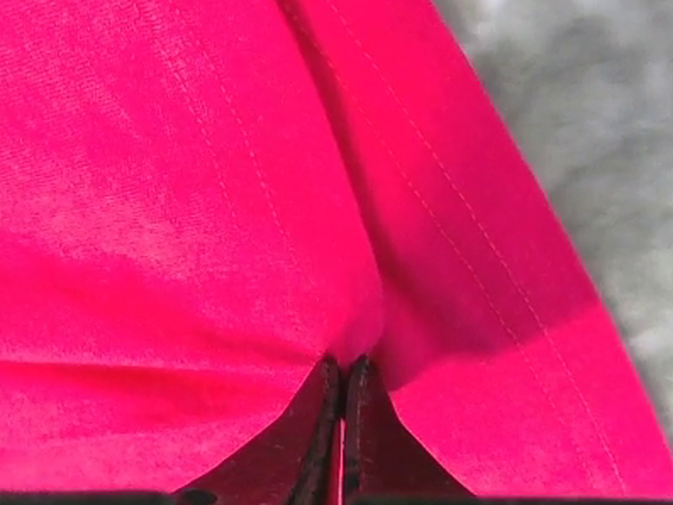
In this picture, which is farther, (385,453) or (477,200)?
(477,200)

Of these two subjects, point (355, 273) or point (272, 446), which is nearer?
point (272, 446)

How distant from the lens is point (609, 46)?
11.5cm

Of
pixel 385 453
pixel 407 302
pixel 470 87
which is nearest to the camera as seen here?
pixel 385 453

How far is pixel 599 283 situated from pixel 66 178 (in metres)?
0.109

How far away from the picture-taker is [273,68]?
11.9cm

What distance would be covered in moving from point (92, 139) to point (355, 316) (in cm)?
6.1

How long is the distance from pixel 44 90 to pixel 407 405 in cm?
9.8

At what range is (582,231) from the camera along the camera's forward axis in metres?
0.132

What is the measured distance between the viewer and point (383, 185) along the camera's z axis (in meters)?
0.128

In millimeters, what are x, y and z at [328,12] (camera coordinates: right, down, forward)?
(-1, -40, 114)

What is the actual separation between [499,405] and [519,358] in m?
0.014

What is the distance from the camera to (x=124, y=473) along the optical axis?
0.169 metres

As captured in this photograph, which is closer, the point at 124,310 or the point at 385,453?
the point at 385,453

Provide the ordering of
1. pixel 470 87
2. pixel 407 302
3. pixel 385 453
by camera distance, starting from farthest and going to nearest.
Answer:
pixel 407 302, pixel 470 87, pixel 385 453

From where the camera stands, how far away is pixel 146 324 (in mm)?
144

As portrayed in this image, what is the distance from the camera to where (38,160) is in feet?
0.424

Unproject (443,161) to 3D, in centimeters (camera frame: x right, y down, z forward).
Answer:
(2.0, -1.7, 12.5)

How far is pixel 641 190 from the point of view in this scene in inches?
5.01

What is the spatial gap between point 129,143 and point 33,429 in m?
0.078

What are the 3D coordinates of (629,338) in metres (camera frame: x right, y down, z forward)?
(0.065, 0.019, 0.144)

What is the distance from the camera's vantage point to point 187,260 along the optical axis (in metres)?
0.136
